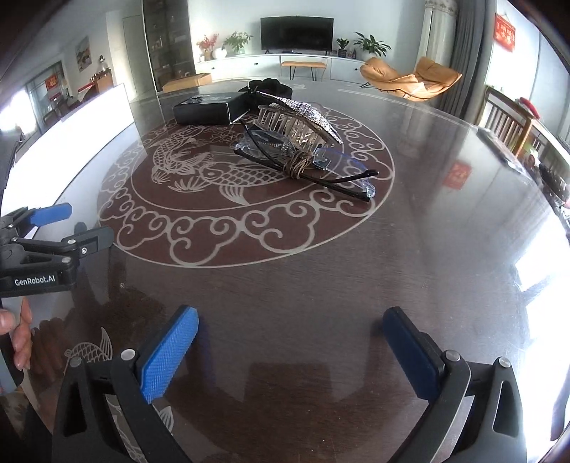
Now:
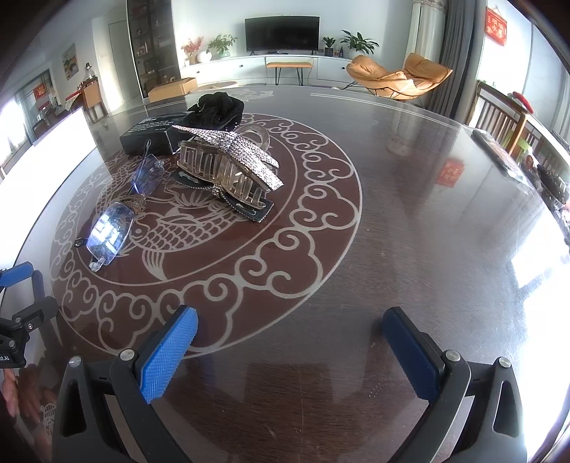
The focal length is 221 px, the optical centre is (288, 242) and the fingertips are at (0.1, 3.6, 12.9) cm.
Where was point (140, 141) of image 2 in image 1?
[196, 111]
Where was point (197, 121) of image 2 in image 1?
[253, 99]
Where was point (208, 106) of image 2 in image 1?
[261, 88]
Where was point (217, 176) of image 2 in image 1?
[288, 135]
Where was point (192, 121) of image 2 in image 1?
[247, 99]
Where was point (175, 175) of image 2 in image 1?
[248, 133]
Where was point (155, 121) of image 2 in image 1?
[211, 96]
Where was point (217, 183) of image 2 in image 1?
[287, 141]
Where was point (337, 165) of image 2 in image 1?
[372, 141]
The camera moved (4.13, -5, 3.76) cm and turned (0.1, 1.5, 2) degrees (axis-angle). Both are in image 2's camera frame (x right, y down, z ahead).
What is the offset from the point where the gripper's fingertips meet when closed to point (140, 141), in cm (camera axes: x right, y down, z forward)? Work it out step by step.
Match in image 1: (196, 111)
Lens distortion: too large to triangulate
Estimated depth ≈ 19.8 cm
Right of the camera ≈ -17.8 cm
Down from the camera ≈ -12.1 cm
Offset = (right, down, depth) - fingertips = (-17.8, -12.1, 19.8) - (0.1, 3.6, 12.9) = (-17.9, -15.7, 6.9) cm
Between the fingers? no
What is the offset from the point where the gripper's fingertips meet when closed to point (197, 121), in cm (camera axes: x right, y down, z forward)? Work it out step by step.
Match in image 1: (253, 99)
Lens distortion: too large to triangulate
Estimated depth ≈ 20.3 cm
Right of the camera ≈ -10.2 cm
Down from the camera ≈ -13.5 cm
Offset = (right, down, depth) - fingertips = (-10.2, -13.5, 20.3) - (0.1, 3.6, 12.9) = (-10.3, -17.1, 7.4) cm
Between the fingers? no
